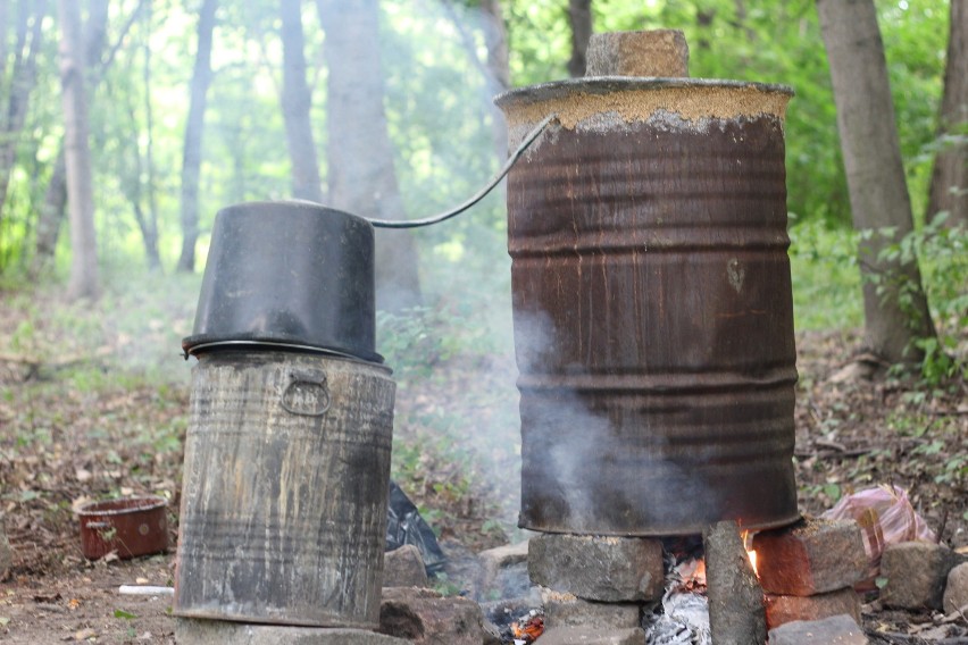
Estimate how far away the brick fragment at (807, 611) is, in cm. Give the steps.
Opposite edges: (765, 612), (861, 606)
Actual size: about 31.9 cm
Apparent size = sqrt((861 - 765)^2 + (612 - 606)^2) = 96 px
Focal length: about 1100 px
Distance = focal length * actual size / apparent size = 1100 * 31.9 / 96 = 365.5 cm
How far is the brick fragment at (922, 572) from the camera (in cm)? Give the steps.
Opposite edges: (880, 563), (956, 563)
Actual size: about 29.3 cm
Apparent size = 956 - 880 = 76 px
Distance = focal length * actual size / apparent size = 1100 * 29.3 / 76 = 424.1 cm
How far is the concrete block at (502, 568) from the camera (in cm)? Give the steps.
Opposite edges: (502, 546), (502, 599)
Actual size: about 22.6 cm
Apparent size = 599 - 546 = 53 px
Distance = focal length * actual size / apparent size = 1100 * 22.6 / 53 = 469.1 cm
